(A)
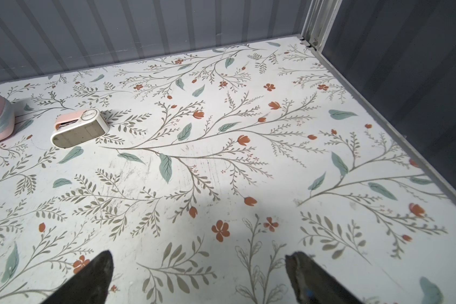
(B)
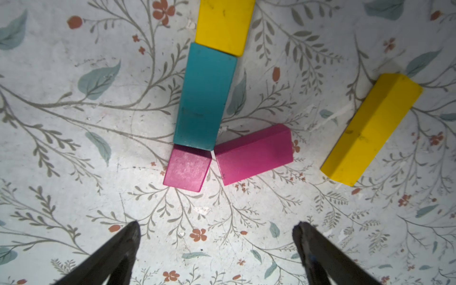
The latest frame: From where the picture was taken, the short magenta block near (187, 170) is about 11.7 centimeters away.
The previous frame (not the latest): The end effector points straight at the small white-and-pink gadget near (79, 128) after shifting 15.9 centimeters left and 1.7 centimeters up.
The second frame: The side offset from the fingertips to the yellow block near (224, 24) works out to 0.1 centimeters right.
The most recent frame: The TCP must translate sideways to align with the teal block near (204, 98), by 1.1 centimeters left.
